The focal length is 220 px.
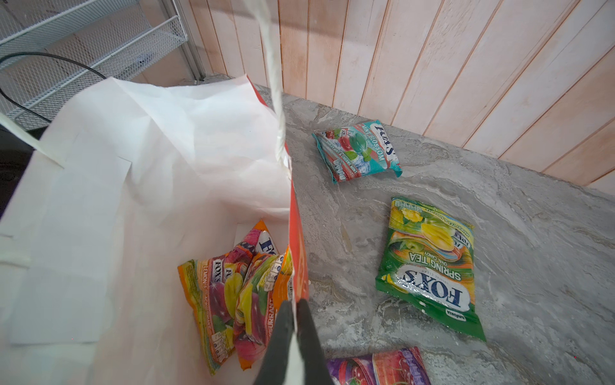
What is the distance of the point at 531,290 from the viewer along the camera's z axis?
311 millimetres

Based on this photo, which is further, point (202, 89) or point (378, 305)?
point (378, 305)

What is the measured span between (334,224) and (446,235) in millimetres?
171

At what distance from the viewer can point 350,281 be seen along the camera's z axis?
12.99 inches

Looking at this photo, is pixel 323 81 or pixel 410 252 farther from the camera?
pixel 323 81

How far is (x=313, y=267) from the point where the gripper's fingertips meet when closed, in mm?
257

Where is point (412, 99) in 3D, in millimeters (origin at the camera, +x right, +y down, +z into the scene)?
(240, -167, 428)

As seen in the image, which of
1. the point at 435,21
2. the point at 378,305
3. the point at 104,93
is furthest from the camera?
the point at 435,21

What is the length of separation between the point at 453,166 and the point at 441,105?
115 mm

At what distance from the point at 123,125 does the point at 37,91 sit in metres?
0.406

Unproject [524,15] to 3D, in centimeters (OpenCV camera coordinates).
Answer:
(31.1, -21.6, 28.7)

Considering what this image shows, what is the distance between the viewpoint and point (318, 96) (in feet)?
1.728

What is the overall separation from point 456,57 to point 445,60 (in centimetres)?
1.4

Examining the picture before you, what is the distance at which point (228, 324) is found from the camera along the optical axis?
261 millimetres

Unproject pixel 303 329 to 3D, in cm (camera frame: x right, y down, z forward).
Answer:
(0.4, 4.5, 7.3)

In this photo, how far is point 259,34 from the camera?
486mm

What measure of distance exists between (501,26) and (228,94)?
40.3 centimetres

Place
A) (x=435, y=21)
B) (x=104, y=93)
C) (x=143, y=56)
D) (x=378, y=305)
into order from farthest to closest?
(x=143, y=56) > (x=435, y=21) > (x=378, y=305) > (x=104, y=93)

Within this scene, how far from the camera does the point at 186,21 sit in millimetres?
554

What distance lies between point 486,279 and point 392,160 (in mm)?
221

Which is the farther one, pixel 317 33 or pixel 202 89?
pixel 317 33

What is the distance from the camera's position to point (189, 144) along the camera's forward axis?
0.204 m

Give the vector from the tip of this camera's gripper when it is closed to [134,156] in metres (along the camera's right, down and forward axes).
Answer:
(-0.135, -0.076, 0.090)

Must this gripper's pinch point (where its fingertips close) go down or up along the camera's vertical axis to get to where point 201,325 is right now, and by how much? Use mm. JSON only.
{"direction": "down", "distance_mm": 102}

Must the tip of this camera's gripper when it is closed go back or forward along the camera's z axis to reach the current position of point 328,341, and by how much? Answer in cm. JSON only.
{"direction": "back", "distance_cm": 2.6}

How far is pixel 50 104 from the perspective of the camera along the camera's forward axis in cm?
31.4

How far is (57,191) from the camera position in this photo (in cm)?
13.7
